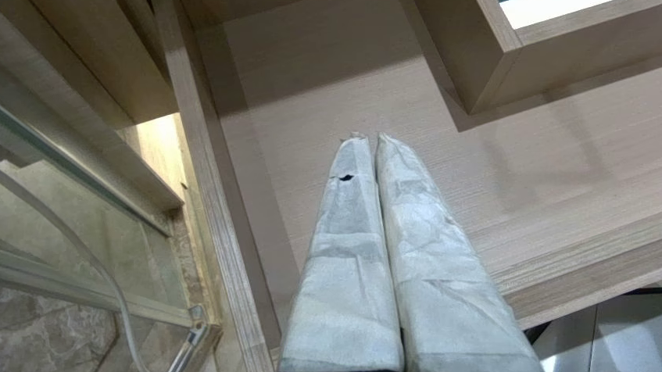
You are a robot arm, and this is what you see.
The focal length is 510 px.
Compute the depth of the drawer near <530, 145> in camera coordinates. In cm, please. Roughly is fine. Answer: That's 51cm.
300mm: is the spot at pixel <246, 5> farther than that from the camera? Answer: Yes.
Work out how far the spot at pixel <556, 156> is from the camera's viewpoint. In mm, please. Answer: Looks like 509mm.
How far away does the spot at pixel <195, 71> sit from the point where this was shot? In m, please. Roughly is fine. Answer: It's 0.43m away.
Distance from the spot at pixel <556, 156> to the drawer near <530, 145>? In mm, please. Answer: It comes to 27mm.
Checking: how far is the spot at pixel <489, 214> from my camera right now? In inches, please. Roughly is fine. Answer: That's 19in.
